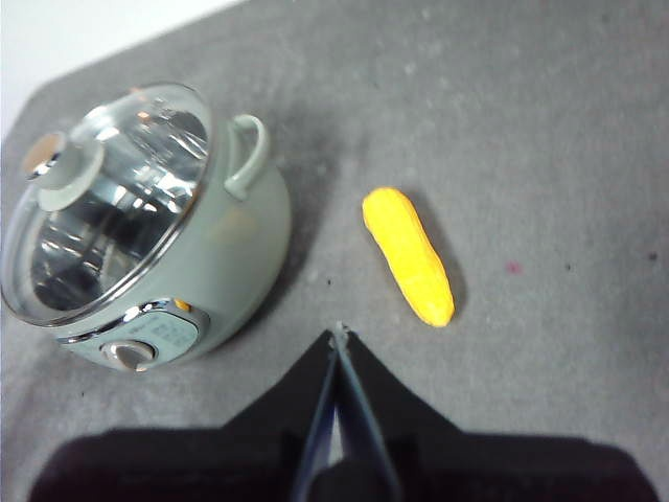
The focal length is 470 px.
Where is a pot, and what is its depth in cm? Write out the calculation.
Pixel: (246, 235)
Edges: (89, 360), (201, 101)
Size in the image = sqrt((201 - 89)^2 + (360 - 101)^2) = 282 px
True size ≈ 23.6 cm
Depth = focal length * true size / size in the image = 470 * 23.6 / 282 = 39.3 cm
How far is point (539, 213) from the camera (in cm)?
37.3
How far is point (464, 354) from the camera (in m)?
0.350
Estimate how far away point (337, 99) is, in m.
0.541
